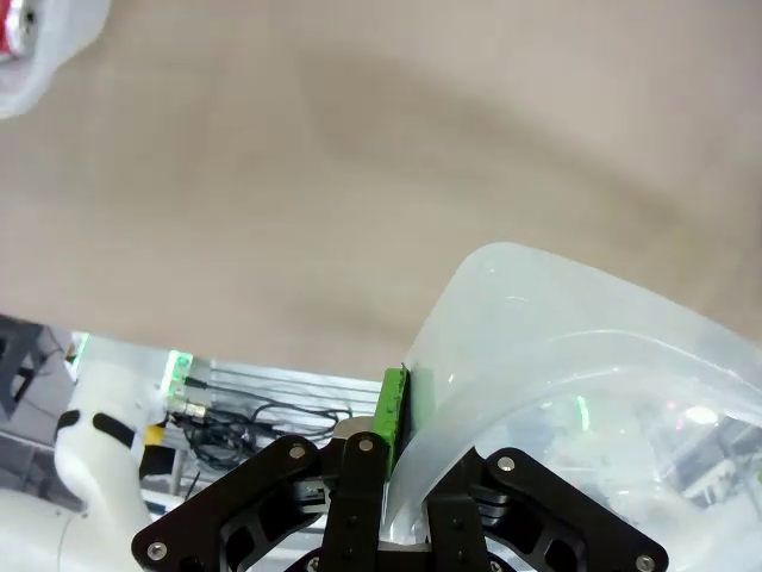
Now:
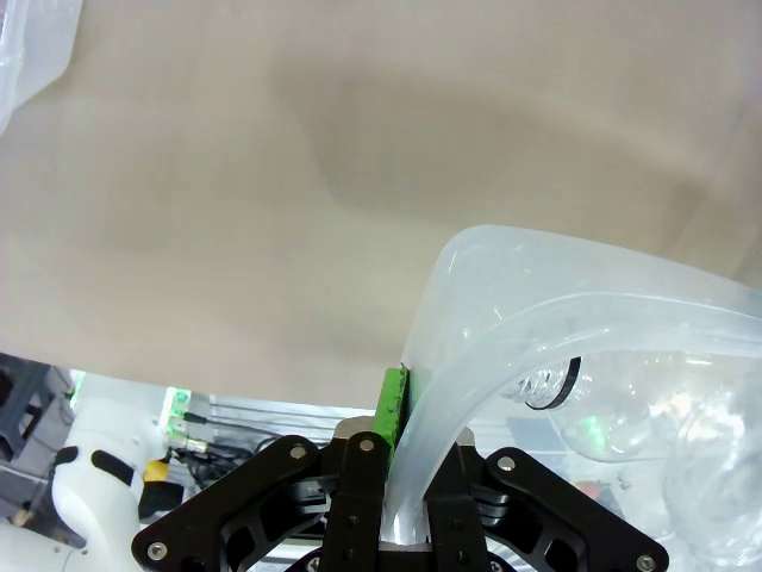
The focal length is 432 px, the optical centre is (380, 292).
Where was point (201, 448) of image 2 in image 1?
[200, 413]
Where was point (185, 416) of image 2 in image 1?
[185, 381]
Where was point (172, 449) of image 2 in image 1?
[169, 414]
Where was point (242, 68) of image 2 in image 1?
[277, 47]
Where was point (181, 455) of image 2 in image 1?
[178, 420]
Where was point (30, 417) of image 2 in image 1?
[21, 379]
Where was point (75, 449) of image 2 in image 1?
[78, 413]
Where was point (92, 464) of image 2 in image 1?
[94, 427]
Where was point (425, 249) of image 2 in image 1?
[439, 232]
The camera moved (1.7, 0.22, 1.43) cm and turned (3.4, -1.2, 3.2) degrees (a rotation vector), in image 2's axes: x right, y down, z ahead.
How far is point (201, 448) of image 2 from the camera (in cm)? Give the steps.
Match in image 1: (200, 413)
Lens distortion: too large to triangulate
Depth by eye: about 57.9 cm
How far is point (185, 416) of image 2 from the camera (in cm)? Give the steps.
Match in image 1: (185, 381)
Lens distortion: too large to triangulate
Depth by eye: about 55.6 cm
